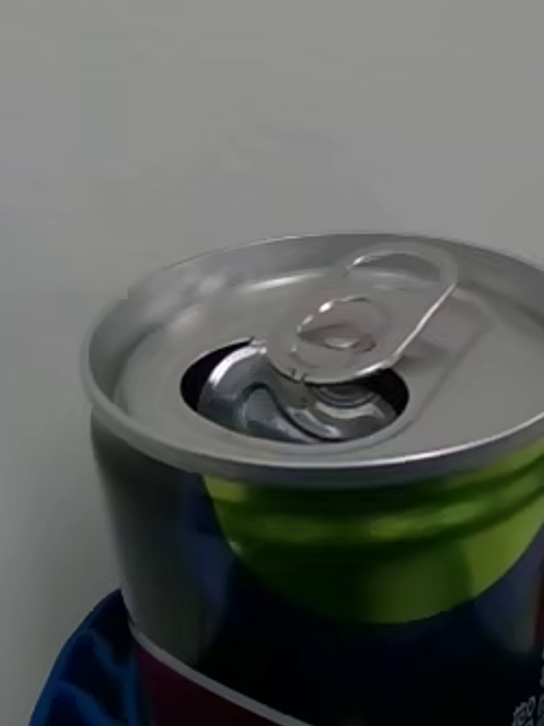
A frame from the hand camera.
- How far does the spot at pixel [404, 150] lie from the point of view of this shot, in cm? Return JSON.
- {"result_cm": 17.1}
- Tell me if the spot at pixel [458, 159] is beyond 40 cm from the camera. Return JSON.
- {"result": false}
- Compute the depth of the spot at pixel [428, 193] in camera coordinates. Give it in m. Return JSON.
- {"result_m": 0.178}
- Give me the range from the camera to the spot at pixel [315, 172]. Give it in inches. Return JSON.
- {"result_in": 6.5}
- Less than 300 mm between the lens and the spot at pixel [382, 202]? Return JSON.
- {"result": true}
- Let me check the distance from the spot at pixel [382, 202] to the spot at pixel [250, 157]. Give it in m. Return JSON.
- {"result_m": 0.031}
